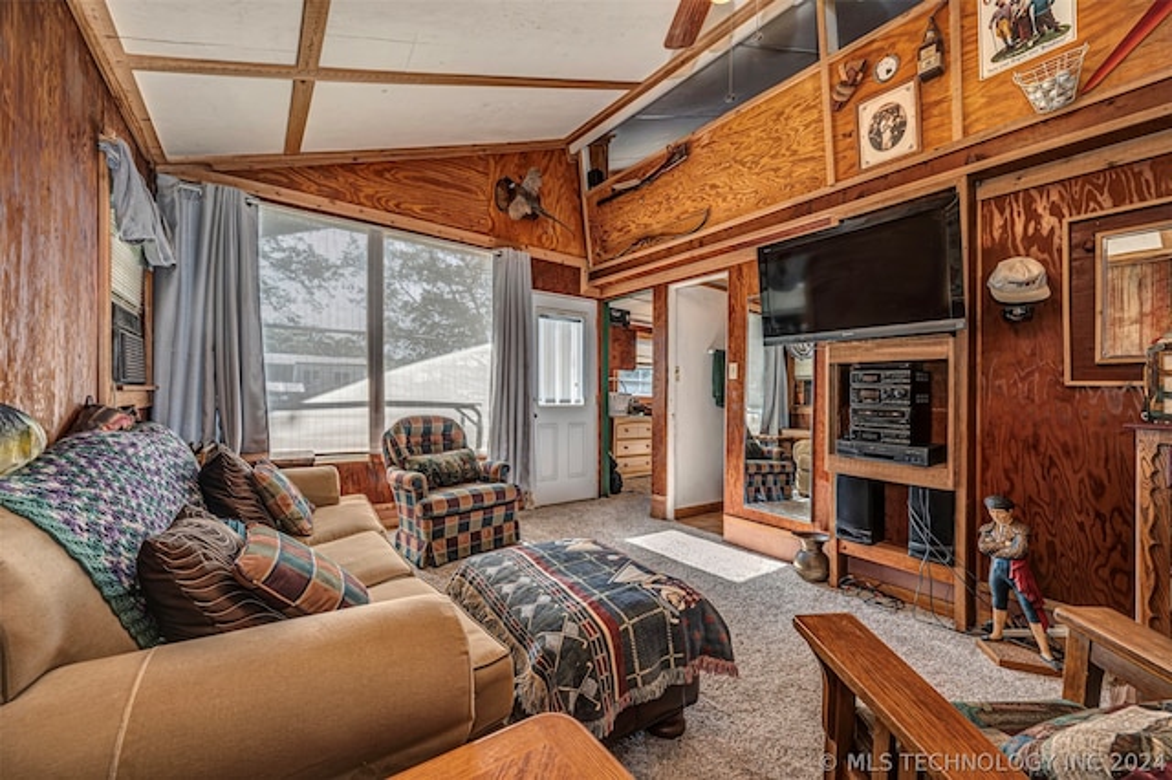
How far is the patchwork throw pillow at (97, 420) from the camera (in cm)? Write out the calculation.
Endpoints: (68, 427), (138, 420)
Real size ≈ 26.7 cm
Apparent size = √((138 − 68)² + (427 − 420)²) = 70 px
Focal length ≈ 490 px
Distance from the camera = focal length × real size ÷ apparent size = 490 × 26.7 ÷ 70 = 186.9 cm
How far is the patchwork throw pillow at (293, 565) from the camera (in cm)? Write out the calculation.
Endpoints: (245, 531), (367, 603)
Real size ≈ 31.4 cm
Apparent size = √((367 − 245)² + (603 − 531)²) = 142 px
Distance from the camera = focal length × real size ÷ apparent size = 490 × 31.4 ÷ 142 = 108.4 cm
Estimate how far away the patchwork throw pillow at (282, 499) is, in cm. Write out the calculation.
Endpoints: (256, 463), (310, 535)
Real size ≈ 37.9 cm
Apparent size = √((310 − 256)² + (535 − 463)²) = 90 px
Distance from the camera = focal length × real size ÷ apparent size = 490 × 37.9 ÷ 90 = 206.3 cm
